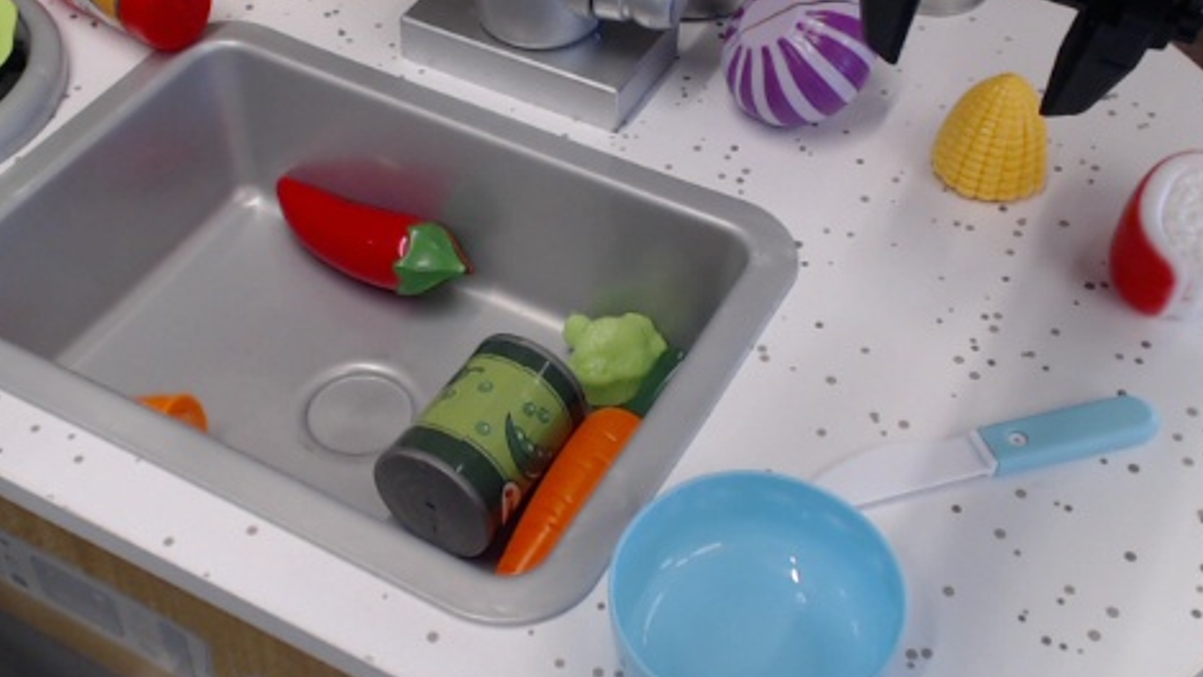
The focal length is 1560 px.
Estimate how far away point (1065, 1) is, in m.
0.424
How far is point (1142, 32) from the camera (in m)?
0.409
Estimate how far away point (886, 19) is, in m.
0.444
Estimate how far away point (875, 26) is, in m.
0.449
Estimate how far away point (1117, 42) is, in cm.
41.6
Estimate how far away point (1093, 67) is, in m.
0.428
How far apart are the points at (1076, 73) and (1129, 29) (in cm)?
2.5
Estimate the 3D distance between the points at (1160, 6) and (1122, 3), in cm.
1.0
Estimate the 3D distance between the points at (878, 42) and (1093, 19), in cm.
6.3
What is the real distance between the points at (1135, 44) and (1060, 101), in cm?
3.6
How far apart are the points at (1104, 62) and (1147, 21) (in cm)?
2.0
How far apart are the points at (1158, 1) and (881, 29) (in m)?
0.075
